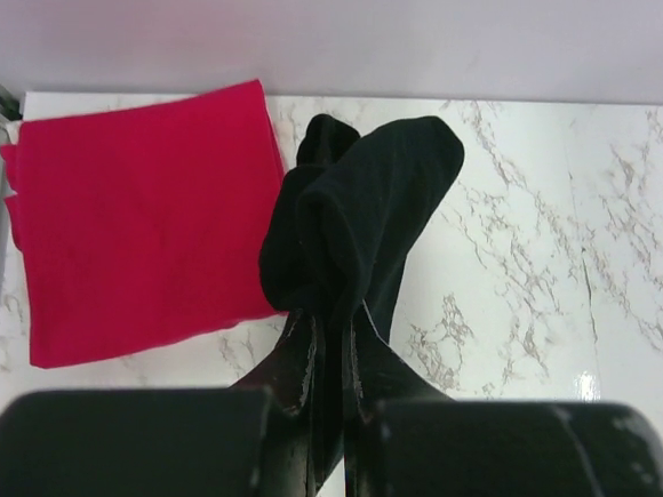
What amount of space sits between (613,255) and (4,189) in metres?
0.643

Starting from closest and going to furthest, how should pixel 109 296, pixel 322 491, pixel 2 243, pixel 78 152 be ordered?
1. pixel 322 491
2. pixel 109 296
3. pixel 78 152
4. pixel 2 243

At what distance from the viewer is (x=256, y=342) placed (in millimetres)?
429

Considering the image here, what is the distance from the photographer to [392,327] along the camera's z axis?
442mm

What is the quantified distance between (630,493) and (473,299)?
44.4cm

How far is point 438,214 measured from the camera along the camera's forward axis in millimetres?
469

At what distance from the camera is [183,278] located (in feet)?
1.267

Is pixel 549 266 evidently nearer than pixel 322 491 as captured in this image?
No

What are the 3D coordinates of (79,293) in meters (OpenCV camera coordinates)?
(-0.209, 0.037, 0.373)

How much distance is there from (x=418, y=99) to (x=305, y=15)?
0.577ft

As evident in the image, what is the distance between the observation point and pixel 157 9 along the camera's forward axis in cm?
35.9

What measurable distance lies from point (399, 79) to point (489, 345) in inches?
11.31

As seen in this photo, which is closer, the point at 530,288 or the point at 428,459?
the point at 428,459

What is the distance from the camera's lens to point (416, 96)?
49.5cm

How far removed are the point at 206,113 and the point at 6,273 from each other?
0.243m

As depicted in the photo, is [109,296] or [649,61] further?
[649,61]

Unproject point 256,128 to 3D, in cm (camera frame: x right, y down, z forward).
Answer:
(-6.9, -11.1, 41.5)

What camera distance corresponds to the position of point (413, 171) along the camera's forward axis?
0.186 metres

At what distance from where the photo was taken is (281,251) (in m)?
0.141

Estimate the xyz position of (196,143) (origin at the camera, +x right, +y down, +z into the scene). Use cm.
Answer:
(-12.4, -9.6, 41.3)

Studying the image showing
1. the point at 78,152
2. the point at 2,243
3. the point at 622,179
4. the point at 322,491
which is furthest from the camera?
the point at 622,179

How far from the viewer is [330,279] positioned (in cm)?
13.1

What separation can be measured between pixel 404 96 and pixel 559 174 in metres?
0.193
